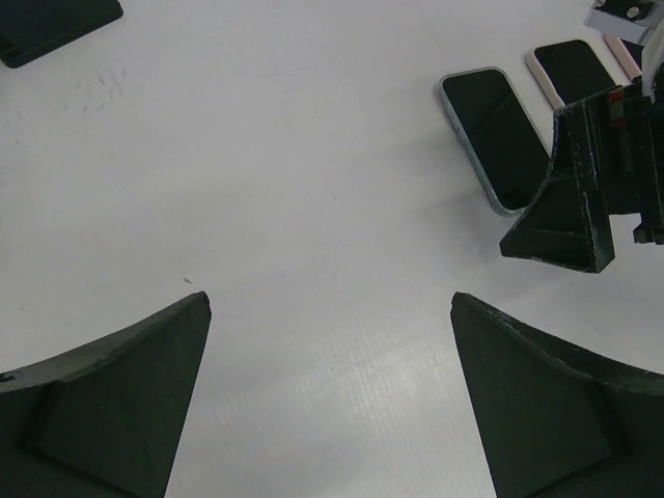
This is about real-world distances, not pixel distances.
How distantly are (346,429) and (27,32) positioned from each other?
0.43 meters

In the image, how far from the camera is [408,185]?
0.35 metres

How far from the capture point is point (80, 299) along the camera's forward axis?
29.2 centimetres

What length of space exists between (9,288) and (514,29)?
52.5 centimetres

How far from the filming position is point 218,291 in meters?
0.30

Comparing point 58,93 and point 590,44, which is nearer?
point 58,93

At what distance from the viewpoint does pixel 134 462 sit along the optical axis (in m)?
0.09

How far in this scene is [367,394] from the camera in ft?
0.96

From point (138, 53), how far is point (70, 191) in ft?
0.48

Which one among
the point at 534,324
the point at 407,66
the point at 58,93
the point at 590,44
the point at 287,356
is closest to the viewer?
the point at 287,356

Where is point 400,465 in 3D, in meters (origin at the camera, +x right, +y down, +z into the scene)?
(0.046, 0.145, 0.279)

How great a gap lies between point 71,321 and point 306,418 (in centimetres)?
18.1

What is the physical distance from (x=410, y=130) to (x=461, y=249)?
4.76 inches

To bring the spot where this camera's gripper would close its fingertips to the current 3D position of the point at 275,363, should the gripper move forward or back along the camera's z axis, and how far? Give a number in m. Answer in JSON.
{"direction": "forward", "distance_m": 0.143}

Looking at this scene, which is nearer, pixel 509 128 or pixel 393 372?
pixel 393 372

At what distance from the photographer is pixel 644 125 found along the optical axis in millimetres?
217

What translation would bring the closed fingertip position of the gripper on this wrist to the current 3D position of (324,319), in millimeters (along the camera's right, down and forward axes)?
(-6, 31, 158)

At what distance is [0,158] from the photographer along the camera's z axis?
32.2 centimetres

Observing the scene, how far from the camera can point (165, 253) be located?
310 millimetres

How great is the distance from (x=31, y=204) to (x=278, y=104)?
0.708ft

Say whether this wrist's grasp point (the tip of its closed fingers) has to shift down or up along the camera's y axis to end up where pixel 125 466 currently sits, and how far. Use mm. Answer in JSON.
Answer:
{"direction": "down", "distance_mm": 30}

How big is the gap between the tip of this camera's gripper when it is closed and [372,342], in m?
0.17

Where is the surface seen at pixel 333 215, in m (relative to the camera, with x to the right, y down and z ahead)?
(-0.001, -0.033, 0.337)

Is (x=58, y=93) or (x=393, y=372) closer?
(x=393, y=372)

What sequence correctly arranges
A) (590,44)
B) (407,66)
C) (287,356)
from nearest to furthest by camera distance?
(287,356) → (407,66) → (590,44)

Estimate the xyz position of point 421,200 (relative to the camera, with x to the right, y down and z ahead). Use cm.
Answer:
(7.5, -4.7, 35.1)

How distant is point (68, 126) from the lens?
1.108ft
